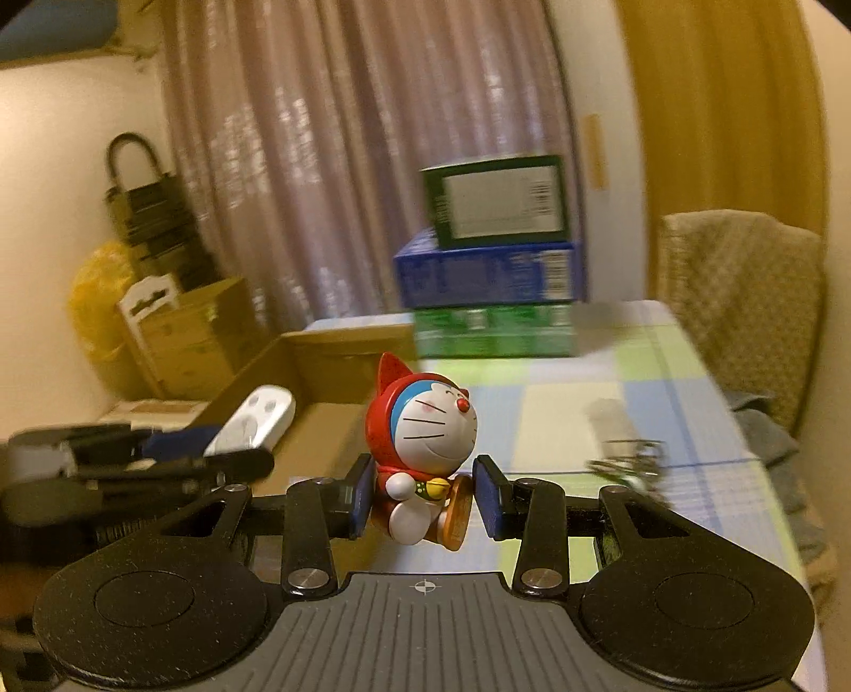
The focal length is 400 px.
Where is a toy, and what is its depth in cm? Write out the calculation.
Location: (420, 419)
Opposite edges: (412, 544), (425, 373)
Span in the image = sqrt((425 - 412)**2 + (544 - 373)**2) = 171 px
Physical span ~ 5.8 cm
Distance from the camera = focal length * physical span / span in the image = 400 * 5.8 / 171 = 13.6 cm
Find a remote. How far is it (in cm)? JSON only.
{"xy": [264, 417], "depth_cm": 21.6}
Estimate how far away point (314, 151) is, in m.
1.49
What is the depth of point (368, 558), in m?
0.36
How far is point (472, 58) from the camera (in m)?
1.17
